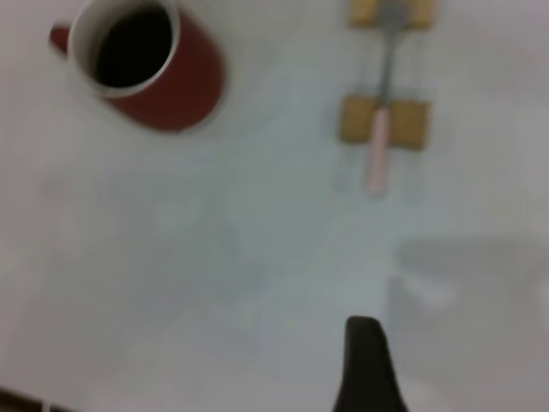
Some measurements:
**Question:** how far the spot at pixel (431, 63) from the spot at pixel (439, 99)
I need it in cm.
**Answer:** 3.2 centimetres

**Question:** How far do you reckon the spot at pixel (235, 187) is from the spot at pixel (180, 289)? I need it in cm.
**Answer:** 9.8 centimetres

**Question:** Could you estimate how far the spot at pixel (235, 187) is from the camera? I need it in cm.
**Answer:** 44.5 centimetres

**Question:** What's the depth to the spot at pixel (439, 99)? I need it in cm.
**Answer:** 42.5 centimetres

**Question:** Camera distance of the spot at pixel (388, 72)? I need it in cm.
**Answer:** 43.4 centimetres

